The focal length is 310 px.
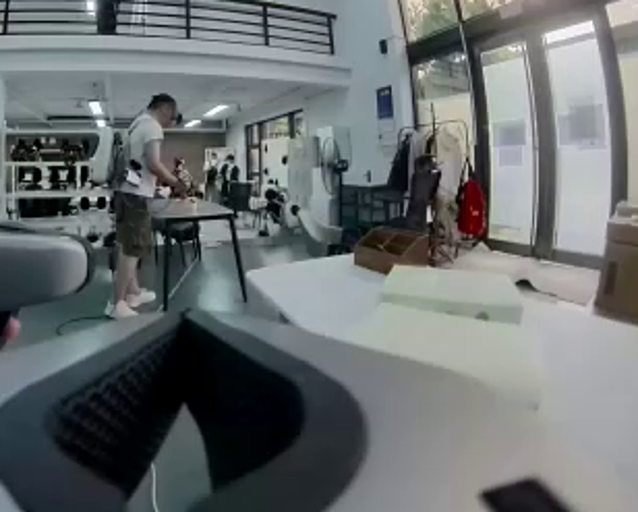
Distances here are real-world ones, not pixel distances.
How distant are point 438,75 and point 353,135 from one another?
1.56 m

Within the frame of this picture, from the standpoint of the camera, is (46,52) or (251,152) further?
(251,152)

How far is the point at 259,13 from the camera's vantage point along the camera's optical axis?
3.75 metres

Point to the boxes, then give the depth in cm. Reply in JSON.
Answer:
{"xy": [448, 320], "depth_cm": 71.0}

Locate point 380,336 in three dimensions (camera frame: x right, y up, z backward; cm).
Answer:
(11.5, -14.8, -63.2)

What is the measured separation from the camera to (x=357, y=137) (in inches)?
191.00

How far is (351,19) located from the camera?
429.2 centimetres

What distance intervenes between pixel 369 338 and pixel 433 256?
10.997ft

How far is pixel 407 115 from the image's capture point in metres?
4.20

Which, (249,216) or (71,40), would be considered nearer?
(71,40)

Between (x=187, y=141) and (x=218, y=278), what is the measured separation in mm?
4839

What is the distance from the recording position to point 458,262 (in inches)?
140.22

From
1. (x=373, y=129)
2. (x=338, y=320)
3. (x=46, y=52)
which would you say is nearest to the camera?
(x=338, y=320)

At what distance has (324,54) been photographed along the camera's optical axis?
13.914ft

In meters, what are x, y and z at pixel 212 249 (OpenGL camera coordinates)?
(-1.353, 0.040, -3.987)

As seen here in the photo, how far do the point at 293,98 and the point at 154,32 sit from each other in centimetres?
327.8

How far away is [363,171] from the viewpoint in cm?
488.9

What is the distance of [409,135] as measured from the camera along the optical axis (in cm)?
394.6
